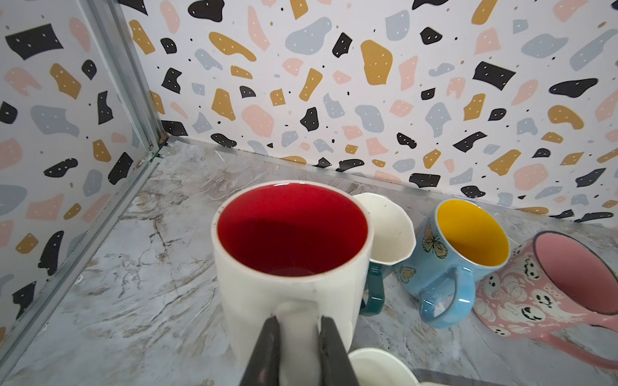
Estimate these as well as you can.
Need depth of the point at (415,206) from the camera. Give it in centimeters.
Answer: 44.2
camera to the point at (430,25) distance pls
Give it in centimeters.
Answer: 30.7
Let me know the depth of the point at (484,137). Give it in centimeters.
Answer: 40.8
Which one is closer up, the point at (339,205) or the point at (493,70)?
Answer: point at (339,205)
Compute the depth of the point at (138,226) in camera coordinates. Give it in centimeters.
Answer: 33.7
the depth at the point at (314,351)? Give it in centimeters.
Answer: 7.4
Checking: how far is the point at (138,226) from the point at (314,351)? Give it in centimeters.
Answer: 35.8
